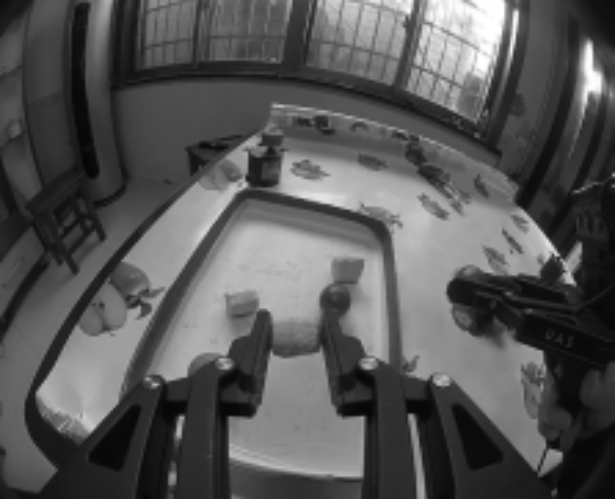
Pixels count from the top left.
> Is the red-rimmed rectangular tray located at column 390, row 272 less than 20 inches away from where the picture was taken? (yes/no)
yes
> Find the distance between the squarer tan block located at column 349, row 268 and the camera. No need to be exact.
roughly 10 inches
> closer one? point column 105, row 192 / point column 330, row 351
point column 330, row 351
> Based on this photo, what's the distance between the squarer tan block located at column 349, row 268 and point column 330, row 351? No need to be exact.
roughly 7 inches
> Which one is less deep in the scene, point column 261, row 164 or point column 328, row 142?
point column 261, row 164
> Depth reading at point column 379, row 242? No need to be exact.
roughly 13 inches
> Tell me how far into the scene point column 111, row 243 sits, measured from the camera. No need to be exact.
roughly 46 inches
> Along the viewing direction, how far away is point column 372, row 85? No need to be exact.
roughly 46 inches
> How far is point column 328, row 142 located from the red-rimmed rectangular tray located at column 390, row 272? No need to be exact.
roughly 18 inches
